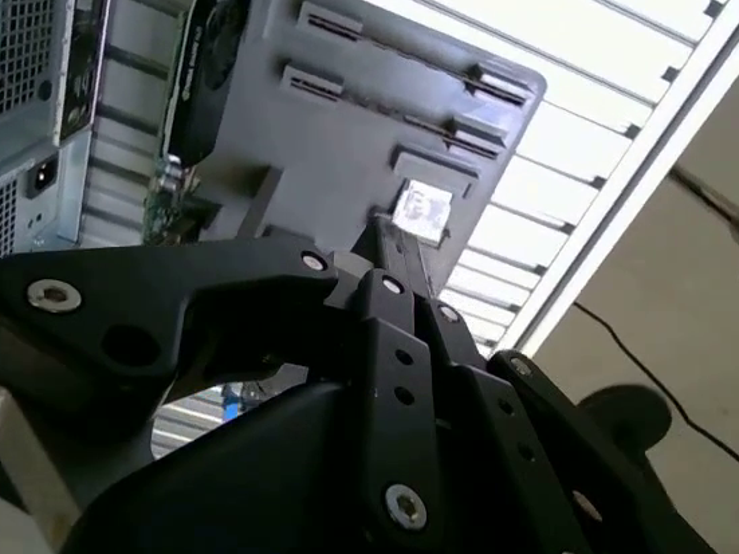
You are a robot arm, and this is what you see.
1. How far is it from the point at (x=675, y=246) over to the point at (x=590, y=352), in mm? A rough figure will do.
369
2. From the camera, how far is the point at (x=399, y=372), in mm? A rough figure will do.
88
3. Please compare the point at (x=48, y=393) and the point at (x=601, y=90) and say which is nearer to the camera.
point at (x=48, y=393)
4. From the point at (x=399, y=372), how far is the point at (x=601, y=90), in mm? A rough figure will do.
322
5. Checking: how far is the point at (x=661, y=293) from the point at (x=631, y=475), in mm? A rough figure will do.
1498
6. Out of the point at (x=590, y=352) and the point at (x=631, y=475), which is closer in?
point at (x=631, y=475)
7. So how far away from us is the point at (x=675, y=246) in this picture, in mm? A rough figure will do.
1328
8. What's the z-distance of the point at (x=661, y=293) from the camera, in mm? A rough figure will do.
1403
